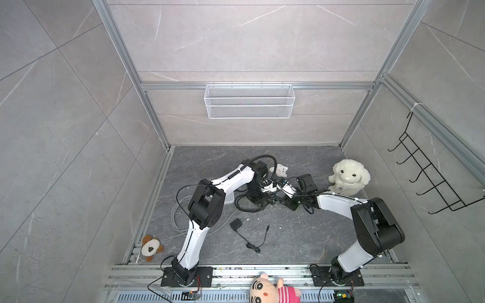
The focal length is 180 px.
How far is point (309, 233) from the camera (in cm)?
86.7
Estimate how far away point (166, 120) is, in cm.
111.6
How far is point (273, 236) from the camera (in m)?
0.858
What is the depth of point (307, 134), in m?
1.208
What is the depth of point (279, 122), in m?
1.127
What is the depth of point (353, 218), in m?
0.507
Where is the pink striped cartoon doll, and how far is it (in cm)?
(263, 288), 65.9 cm
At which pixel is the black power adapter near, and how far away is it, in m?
(236, 223), 0.875 m
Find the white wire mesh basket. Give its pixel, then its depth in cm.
(248, 103), 96.3 cm
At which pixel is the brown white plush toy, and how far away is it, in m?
(151, 246), 0.799 m
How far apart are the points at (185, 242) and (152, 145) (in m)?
0.704
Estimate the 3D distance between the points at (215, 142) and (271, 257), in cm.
78.6
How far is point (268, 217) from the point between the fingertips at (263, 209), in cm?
6.8
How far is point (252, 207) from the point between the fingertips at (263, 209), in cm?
8.3
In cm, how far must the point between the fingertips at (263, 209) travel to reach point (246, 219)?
10.3
